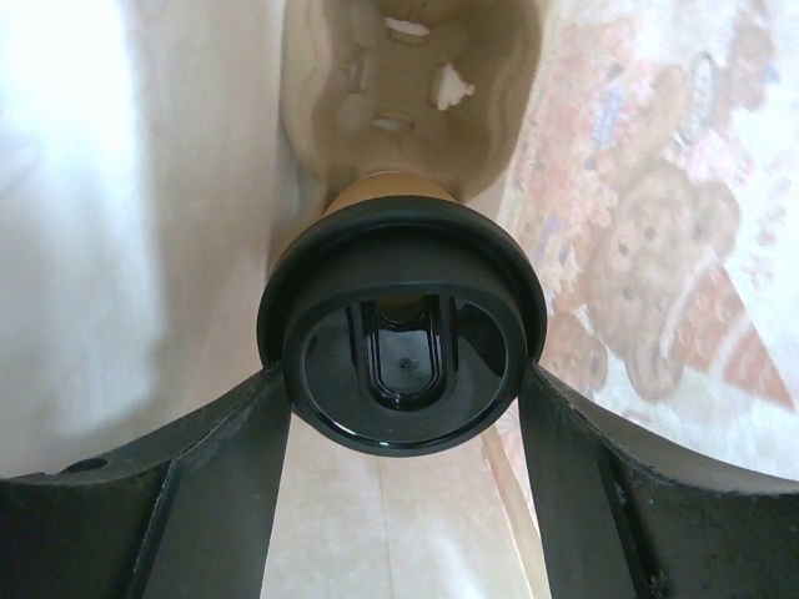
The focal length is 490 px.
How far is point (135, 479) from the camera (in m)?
0.061
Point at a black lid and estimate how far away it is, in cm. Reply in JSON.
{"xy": [397, 323], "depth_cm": 13.0}
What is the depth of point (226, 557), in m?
0.089
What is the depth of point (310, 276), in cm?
12.3
